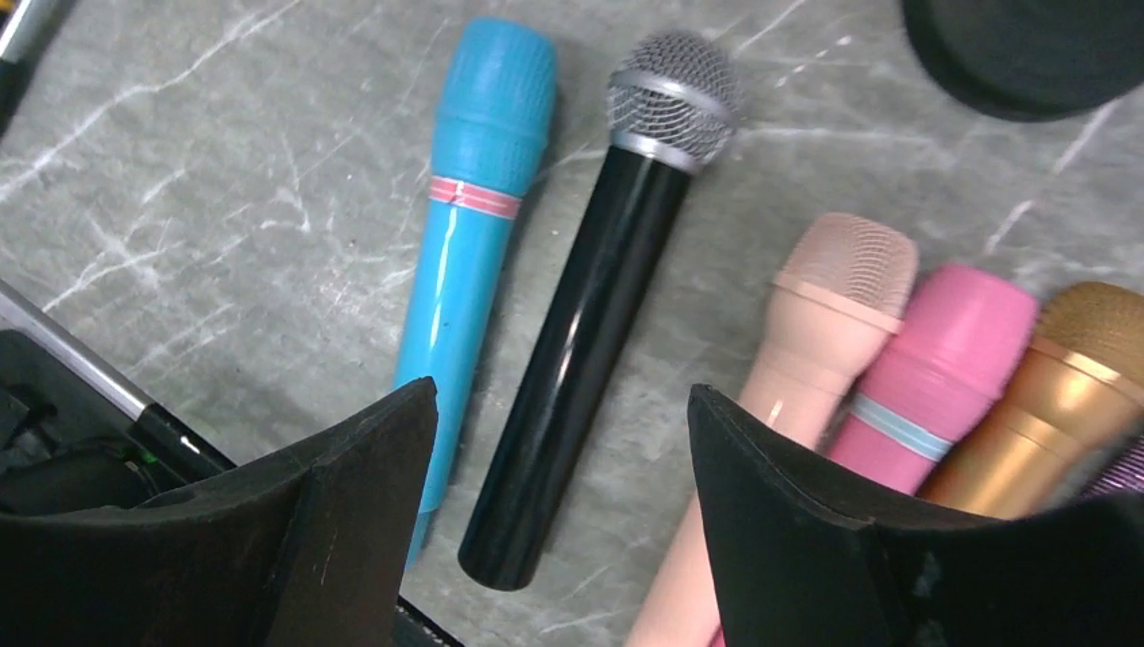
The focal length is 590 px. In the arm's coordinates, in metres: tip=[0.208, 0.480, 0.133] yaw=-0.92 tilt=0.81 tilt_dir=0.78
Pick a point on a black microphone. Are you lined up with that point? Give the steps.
Black microphone: pixel (673, 88)
Where the gripper would land if lowered vertically: (596, 355)
Offset right in the picture ≈ 0.029 m
Offset up in the picture ≈ 0.095 m
Picture right, in the arm's axes = (cos(yaw), sin(yaw)) = (cos(-0.92), sin(-0.92)) = (0.606, -0.796)
Picture up, in the arm's axes = (-sin(yaw), cos(yaw)) = (0.796, 0.606)
Move = offset right * picture right + offset up * picture up = 0.029 * (0.606, -0.796) + 0.095 * (0.796, 0.606) = (0.093, 0.034) m
Goal = tip + move = (0.208, 0.480) + (0.093, 0.034) = (0.301, 0.514) m
Distance to move = sqrt(0.093^2 + 0.034^2) = 0.099 m
Lined up (within 0.02 m)? 0.099 >= 0.02, so no
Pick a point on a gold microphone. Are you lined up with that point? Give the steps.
Gold microphone: pixel (1066, 410)
Where the gripper would land if lowered vertically: (596, 355)
Offset right in the picture ≈ 0.170 m
Offset up in the picture ≈ -0.018 m
Picture right, in the arm's axes = (cos(yaw), sin(yaw)) = (cos(-0.92), sin(-0.92)) = (0.606, -0.796)
Picture up, in the arm's axes = (-sin(yaw), cos(yaw)) = (0.796, 0.606)
Move = offset right * picture right + offset up * picture up = 0.170 * (0.606, -0.796) + (-0.018) * (0.796, 0.606) = (0.089, -0.146) m
Goal = tip + move = (0.208, 0.480) + (0.089, -0.146) = (0.297, 0.334) m
Distance to move = sqrt(0.089^2 + (-0.146)^2) = 0.171 m
Lined up (within 0.02 m)? 0.171 >= 0.02, so no
